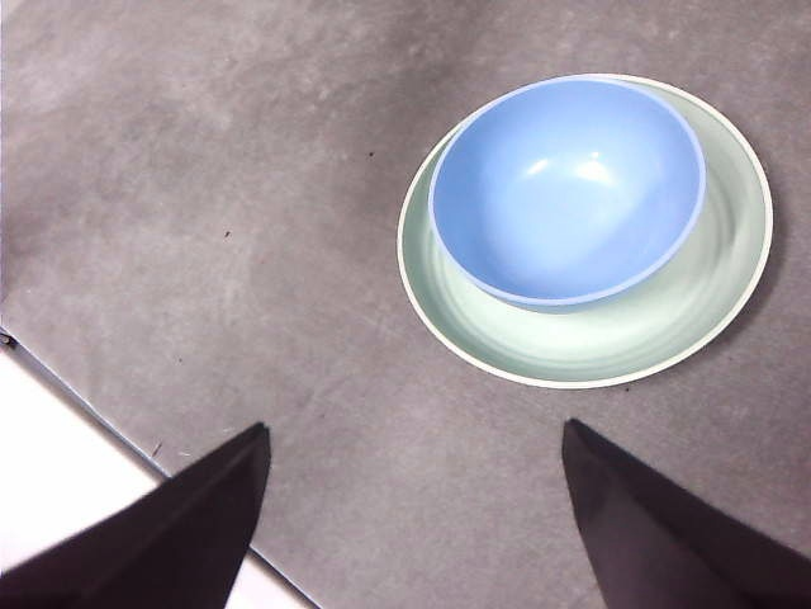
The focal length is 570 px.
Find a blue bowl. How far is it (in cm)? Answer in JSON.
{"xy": [567, 187], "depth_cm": 36.1}
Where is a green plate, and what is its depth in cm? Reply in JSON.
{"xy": [624, 339], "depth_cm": 30.7}
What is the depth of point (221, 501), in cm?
9.7
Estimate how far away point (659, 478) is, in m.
0.095
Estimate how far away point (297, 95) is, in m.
0.465
